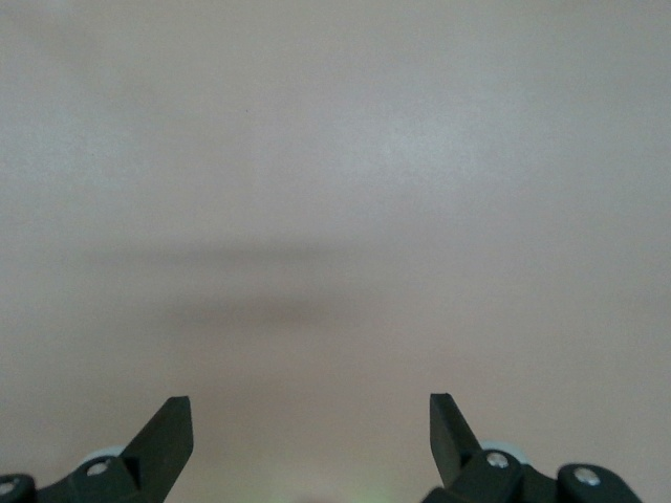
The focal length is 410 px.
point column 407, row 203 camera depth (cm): 61.1
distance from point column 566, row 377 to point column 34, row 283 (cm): 87.3
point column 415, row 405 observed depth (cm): 66.6
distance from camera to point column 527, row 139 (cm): 59.1
